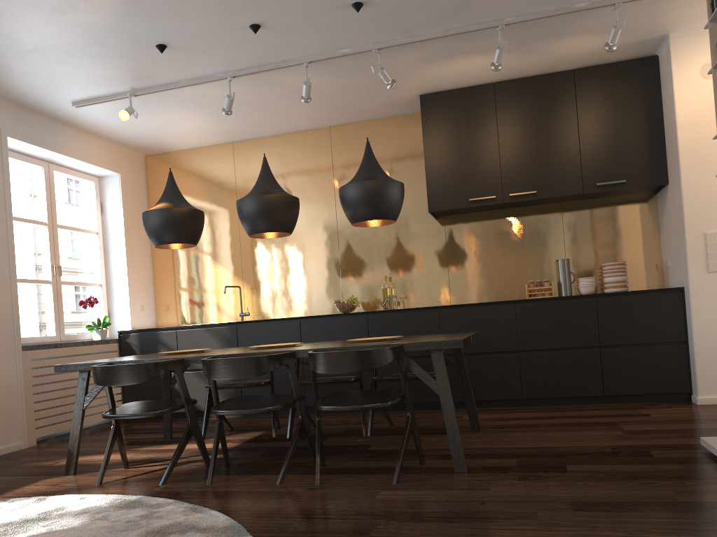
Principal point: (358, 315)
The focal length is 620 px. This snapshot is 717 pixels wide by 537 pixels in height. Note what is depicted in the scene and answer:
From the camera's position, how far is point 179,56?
442 centimetres

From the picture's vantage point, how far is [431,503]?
2679 mm

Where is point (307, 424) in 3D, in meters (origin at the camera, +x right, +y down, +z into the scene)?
(-0.29, 0.61, 3.45)

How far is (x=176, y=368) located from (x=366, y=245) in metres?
3.02

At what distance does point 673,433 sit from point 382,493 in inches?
77.3

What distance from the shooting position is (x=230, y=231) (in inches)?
257

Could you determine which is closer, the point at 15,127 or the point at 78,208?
the point at 15,127

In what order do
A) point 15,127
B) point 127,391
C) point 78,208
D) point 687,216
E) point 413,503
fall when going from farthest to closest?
1. point 78,208
2. point 127,391
3. point 15,127
4. point 687,216
5. point 413,503

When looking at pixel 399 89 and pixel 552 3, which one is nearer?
pixel 552 3

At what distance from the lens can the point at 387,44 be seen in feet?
14.5

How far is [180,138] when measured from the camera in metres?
6.25

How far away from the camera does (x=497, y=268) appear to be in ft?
19.1

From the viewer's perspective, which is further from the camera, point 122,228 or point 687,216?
point 122,228

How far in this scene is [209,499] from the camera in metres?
3.00

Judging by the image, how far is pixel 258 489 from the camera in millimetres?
3112

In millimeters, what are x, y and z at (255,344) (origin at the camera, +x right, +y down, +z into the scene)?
(-951, 271, 5700)

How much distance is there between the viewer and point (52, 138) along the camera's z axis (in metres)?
5.44

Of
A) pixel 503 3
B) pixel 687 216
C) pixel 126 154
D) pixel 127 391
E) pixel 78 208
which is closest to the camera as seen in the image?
pixel 503 3

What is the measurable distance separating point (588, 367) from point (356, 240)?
251 centimetres

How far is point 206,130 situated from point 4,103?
1.76 meters

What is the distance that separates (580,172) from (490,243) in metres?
1.04

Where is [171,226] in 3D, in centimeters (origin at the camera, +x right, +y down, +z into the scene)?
(-122, -58, 405)

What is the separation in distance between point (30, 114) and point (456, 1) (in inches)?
143
